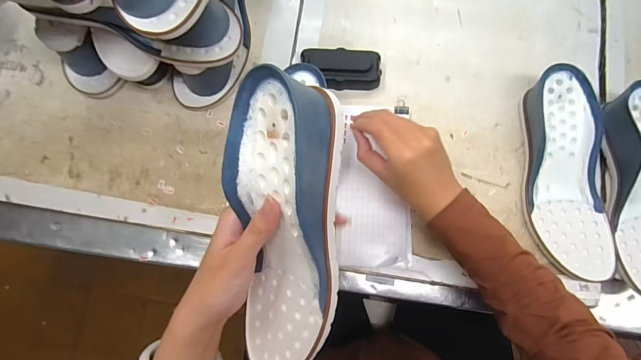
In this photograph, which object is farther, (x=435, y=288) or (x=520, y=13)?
(x=520, y=13)

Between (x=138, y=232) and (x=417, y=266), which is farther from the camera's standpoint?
(x=138, y=232)

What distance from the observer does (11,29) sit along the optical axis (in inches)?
19.47

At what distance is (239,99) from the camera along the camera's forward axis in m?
0.242

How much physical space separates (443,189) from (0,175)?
55.7 cm

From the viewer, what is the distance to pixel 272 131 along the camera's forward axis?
9.30 inches

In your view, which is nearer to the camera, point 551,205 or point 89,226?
point 551,205

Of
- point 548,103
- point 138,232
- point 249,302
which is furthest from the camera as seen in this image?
point 138,232

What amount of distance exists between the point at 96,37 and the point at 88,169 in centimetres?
16.5

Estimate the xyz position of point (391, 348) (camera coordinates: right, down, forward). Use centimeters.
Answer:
(9.2, 21.8, 42.3)

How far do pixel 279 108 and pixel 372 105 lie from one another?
24.9cm

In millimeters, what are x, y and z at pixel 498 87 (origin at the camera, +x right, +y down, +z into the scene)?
(245, -126, 461)

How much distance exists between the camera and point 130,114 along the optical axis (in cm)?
46.9

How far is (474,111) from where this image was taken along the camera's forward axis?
455 millimetres

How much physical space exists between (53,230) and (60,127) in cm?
13.8

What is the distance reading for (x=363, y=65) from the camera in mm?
448

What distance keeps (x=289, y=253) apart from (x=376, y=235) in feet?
0.567

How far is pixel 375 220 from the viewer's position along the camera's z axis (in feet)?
1.378

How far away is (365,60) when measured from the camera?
1.473 feet

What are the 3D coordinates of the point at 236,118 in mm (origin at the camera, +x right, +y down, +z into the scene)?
(-60, -43, 244)

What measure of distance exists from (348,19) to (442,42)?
13.9 centimetres

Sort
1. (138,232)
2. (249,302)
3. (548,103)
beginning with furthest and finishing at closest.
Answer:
(138,232) → (548,103) → (249,302)

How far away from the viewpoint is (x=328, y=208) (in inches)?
9.90
